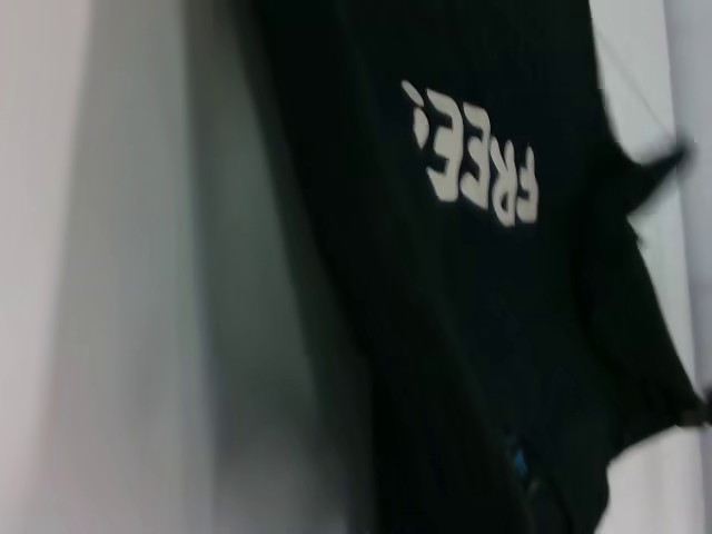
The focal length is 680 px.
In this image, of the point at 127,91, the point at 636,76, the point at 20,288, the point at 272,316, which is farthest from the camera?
the point at 636,76

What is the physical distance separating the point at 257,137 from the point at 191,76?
0.030 m

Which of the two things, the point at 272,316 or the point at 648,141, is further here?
the point at 648,141

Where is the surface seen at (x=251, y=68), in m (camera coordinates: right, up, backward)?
(-0.031, 0.066, -0.222)

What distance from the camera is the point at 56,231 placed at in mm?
160

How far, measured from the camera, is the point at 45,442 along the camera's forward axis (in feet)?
0.498

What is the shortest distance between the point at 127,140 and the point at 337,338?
10.3cm

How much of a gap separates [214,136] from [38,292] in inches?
2.91

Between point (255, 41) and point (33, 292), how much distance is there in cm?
11.4

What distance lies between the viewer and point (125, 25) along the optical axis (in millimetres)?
184

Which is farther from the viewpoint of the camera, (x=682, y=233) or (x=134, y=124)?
(x=682, y=233)

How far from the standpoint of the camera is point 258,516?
0.664 ft

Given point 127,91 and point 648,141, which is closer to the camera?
point 127,91

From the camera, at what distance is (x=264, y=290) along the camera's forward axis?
21.5 cm

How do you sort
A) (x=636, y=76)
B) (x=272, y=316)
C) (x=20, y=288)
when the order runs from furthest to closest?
1. (x=636, y=76)
2. (x=272, y=316)
3. (x=20, y=288)

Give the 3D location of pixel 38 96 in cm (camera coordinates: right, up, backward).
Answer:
(-7.3, 4.1, -16.1)

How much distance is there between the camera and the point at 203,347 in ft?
0.631

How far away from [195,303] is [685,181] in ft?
2.710

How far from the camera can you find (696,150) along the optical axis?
2.813 ft

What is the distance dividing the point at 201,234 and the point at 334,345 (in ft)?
0.229

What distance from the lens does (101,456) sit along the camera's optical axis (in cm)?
16.2

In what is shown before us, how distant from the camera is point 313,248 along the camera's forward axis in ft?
0.778

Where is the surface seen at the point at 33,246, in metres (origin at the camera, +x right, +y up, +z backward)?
(-0.071, 0.006, -0.155)
